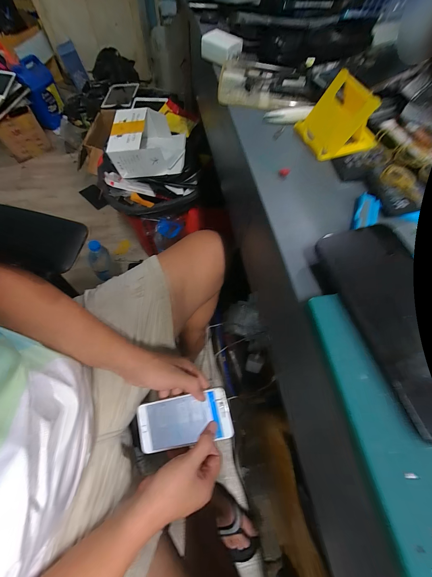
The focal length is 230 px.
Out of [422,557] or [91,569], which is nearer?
[422,557]

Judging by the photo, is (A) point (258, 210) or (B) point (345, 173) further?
(A) point (258, 210)

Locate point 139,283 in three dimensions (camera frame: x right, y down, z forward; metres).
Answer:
(-0.140, -0.009, 0.425)

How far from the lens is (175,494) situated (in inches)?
11.58

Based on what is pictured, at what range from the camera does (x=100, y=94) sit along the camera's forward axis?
131.0 cm

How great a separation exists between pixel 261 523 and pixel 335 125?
3.105 feet

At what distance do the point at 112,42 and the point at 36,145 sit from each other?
0.812 meters

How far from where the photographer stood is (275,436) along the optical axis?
0.767m

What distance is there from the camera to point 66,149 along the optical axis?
1297mm

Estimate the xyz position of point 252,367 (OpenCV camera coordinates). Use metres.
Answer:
(0.099, 0.217, 0.636)

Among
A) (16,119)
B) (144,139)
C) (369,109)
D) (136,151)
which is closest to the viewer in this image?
(369,109)

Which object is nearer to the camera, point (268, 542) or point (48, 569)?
point (48, 569)

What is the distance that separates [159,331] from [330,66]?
47.3cm

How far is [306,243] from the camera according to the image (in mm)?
221

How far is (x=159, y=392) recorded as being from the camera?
15.83 inches

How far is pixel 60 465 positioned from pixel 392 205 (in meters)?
0.462

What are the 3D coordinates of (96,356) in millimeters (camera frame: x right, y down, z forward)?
(-176, 101, 341)

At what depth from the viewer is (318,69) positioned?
31.3cm

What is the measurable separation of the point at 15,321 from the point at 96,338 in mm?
109

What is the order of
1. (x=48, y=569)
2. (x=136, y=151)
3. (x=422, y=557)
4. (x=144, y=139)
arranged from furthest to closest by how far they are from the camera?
(x=144, y=139) → (x=136, y=151) → (x=48, y=569) → (x=422, y=557)

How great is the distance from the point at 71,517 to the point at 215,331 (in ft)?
1.563

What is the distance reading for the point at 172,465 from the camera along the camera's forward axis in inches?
12.41

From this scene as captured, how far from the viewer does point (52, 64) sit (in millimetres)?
1516
